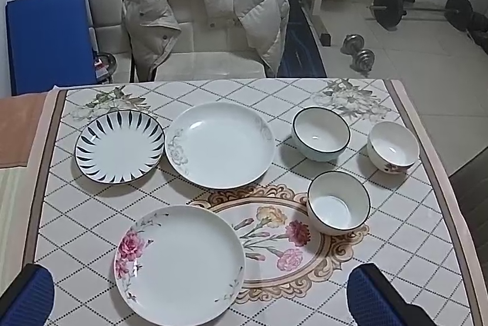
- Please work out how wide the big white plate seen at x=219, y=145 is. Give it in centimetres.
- 21.0 centimetres or so.
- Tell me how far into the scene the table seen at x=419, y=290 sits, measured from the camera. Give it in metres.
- About 0.485 metres from the camera.
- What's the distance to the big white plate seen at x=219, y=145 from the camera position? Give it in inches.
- It's roughly 26.6 inches from the lens.
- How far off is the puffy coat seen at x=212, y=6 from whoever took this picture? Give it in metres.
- The depth is 1.137 metres.
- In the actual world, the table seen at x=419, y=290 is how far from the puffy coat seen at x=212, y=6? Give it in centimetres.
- ~104.8 centimetres
